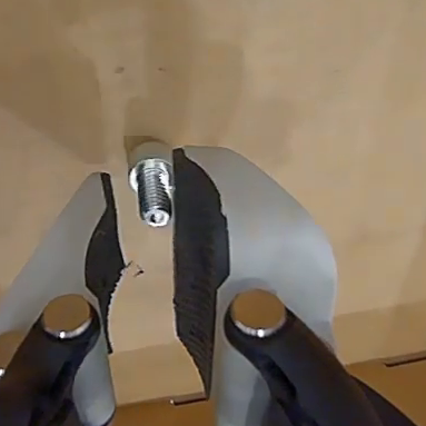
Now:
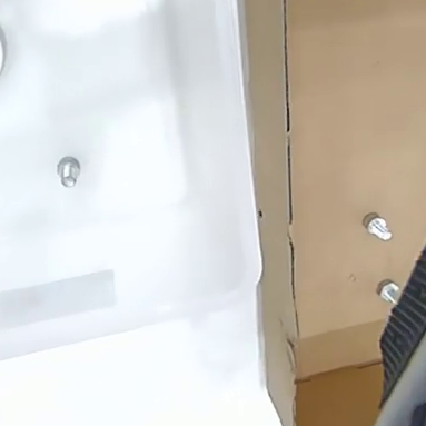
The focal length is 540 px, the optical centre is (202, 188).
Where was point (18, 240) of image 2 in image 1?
out of view
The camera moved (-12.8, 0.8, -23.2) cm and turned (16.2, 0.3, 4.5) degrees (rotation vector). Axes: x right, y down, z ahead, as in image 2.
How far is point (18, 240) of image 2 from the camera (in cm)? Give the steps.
Match in image 1: out of view, so can't triangulate
Estimated depth ≈ 32.4 cm
